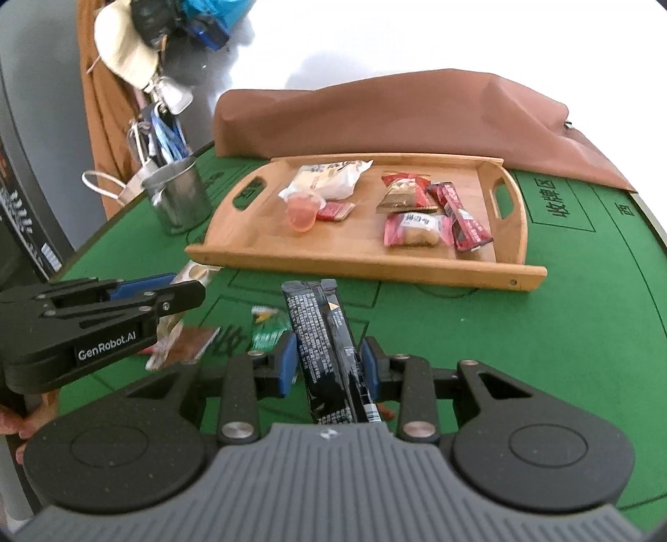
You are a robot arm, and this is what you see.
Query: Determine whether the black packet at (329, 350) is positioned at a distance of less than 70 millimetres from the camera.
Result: no
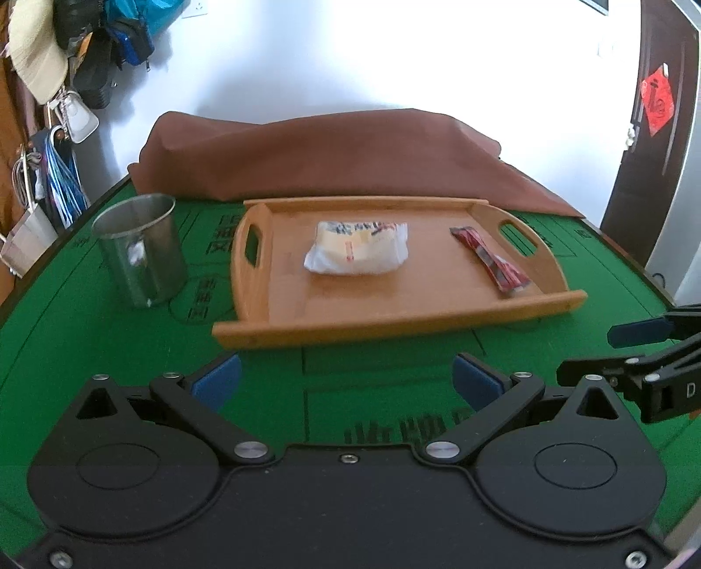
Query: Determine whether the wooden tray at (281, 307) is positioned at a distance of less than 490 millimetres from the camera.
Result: yes
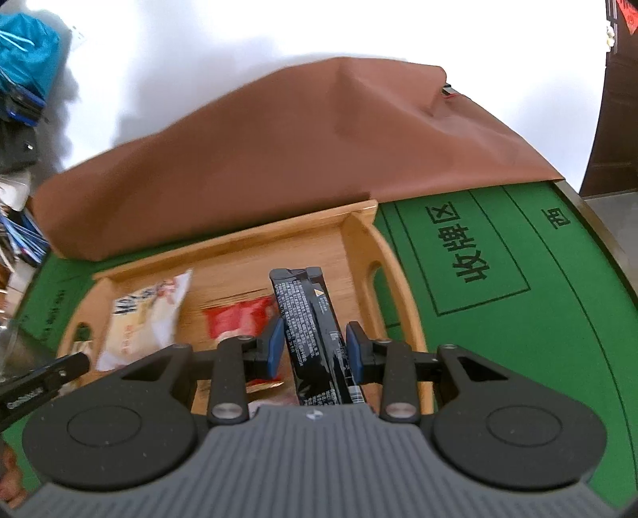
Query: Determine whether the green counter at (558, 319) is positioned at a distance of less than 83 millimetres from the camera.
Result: no
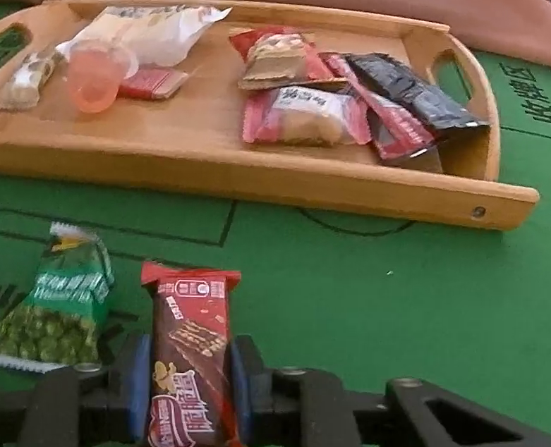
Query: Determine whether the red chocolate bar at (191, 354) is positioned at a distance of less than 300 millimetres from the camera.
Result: yes
